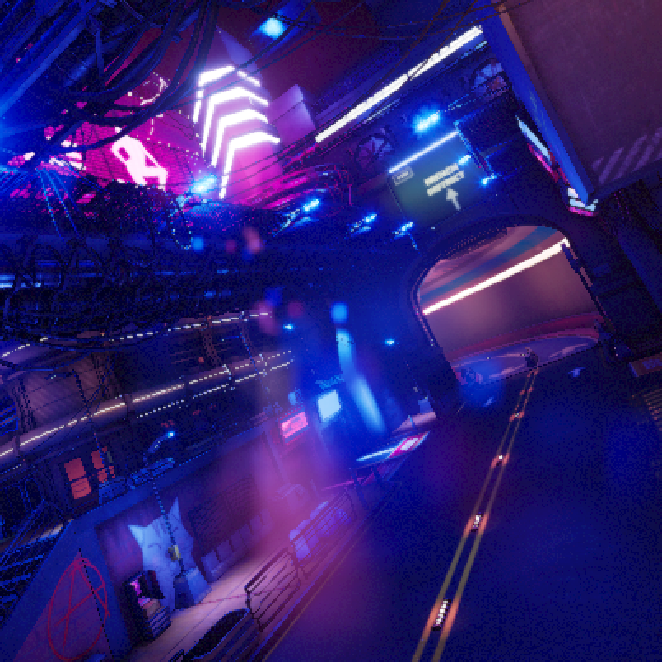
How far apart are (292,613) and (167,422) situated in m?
18.3

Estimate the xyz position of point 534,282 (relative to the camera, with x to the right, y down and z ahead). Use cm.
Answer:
(2248, -592, 6309)

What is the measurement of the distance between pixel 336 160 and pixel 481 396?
23.7 meters

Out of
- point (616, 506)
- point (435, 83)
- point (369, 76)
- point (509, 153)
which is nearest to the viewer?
point (616, 506)

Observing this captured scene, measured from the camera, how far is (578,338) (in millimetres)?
51105

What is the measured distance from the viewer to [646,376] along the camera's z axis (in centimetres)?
2832

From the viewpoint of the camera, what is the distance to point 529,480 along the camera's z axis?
20.4m

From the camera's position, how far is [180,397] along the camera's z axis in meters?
32.6

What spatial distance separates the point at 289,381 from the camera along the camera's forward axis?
4649 cm

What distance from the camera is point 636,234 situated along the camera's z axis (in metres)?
35.6

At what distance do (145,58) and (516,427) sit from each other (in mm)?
24463

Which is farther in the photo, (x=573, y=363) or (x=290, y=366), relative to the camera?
(x=290, y=366)

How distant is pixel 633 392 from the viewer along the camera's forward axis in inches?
1037

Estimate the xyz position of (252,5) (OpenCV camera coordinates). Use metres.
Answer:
(-1.35, -5.66, 8.49)

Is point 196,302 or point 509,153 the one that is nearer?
point 196,302

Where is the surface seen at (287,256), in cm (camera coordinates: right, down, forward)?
(-240, -404, 2749)

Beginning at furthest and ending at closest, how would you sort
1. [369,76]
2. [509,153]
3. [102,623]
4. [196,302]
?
[369,76]
[509,153]
[196,302]
[102,623]

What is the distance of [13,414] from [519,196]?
36.5 metres

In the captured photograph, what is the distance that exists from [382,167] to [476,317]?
36072 mm

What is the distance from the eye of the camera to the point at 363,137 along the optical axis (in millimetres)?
45631

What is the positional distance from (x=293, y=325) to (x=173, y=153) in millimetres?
17784

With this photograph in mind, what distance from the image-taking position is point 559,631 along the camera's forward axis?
38.1 feet

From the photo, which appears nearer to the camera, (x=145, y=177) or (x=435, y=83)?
(x=145, y=177)
